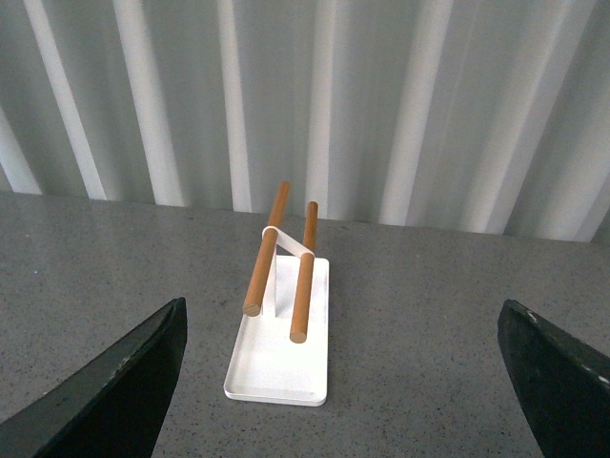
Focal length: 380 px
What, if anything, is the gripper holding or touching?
The gripper does not appear to be holding or touching anything.
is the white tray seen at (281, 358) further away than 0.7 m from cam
no
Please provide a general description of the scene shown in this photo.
A white, rounded rectangular base with an upright white support stands on a dark grey surface, and two brown cylindrical rods are held at an angle by the support. Behind it hangs a light grey, pleated curtain-like backdrop. Two dark, pointed shapes, which appear to be the gripper's fingers, extend into view from the lower left and lower right.
